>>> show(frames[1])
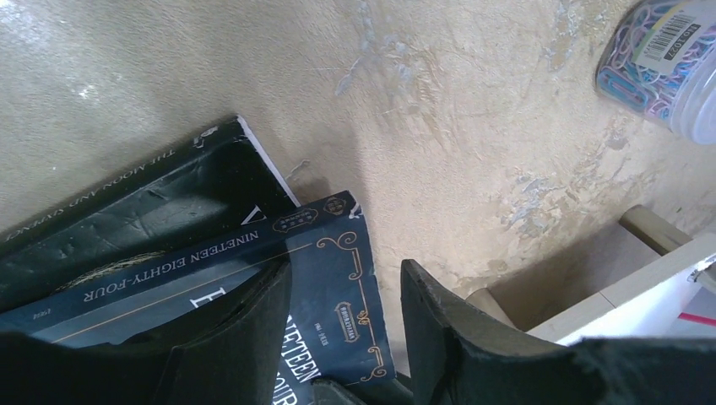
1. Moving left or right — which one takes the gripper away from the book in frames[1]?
Right
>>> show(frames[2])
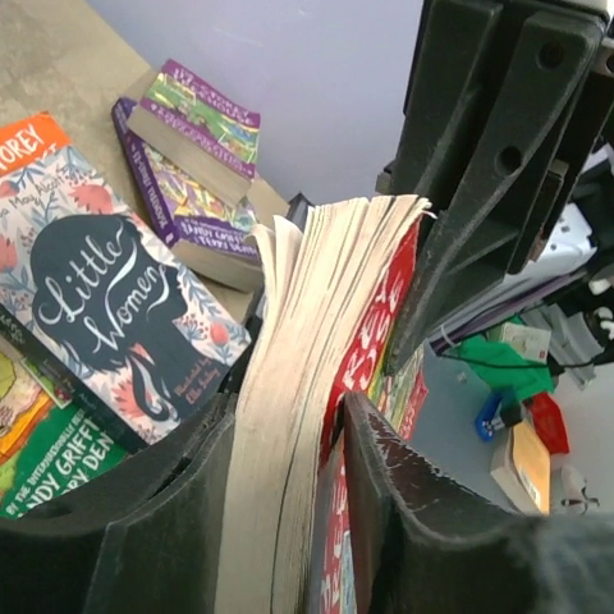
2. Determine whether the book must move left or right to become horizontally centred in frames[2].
Right
